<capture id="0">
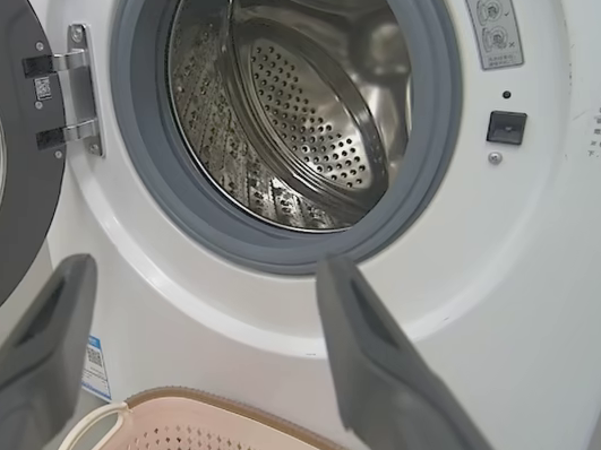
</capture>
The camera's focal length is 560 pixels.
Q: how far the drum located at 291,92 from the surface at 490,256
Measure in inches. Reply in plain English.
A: They're about 20.8 in apart.
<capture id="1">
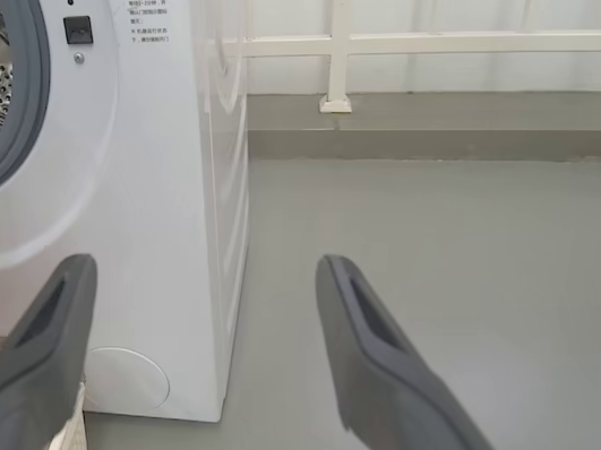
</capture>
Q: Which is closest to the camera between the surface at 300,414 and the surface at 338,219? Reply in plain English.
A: That's the surface at 300,414.
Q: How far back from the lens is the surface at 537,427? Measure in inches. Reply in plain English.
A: The camera is 28.6 in from the surface at 537,427.
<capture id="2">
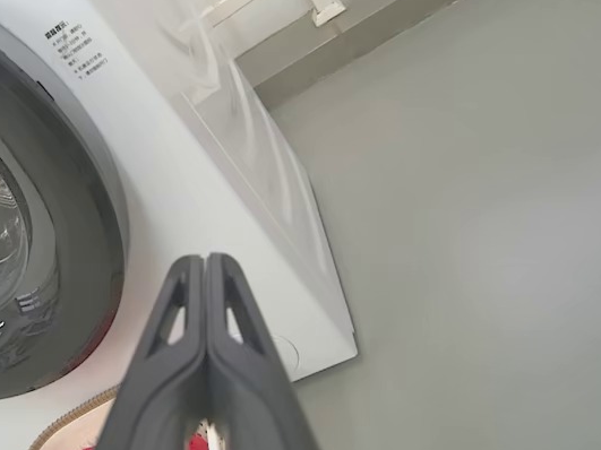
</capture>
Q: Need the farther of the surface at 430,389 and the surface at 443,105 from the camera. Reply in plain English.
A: The surface at 443,105 sits farther back.
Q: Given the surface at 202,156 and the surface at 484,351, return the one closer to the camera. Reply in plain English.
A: I'd say the surface at 202,156.
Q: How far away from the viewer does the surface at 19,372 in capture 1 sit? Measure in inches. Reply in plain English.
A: It's roughly 2.9 in from the lens.
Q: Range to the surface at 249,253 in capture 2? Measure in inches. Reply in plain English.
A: 22.6 in from the camera.
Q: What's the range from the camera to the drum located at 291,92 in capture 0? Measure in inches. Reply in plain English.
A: The depth is 35.6 in.
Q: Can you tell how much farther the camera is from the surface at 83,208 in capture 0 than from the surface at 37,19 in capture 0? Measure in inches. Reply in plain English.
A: Around 4.7 in deeper.
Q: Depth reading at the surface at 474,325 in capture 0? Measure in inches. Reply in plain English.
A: I'd estimate 18.4 in.
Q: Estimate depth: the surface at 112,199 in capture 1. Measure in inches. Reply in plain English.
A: It's about 19.6 in away.
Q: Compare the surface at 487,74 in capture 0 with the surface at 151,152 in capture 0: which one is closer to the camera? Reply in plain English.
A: I'd say the surface at 487,74 in capture 0.
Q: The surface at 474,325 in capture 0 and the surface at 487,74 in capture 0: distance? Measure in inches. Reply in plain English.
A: My estimate is 7.5 in.
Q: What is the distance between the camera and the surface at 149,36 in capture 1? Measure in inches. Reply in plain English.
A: Maybe 16.7 in.
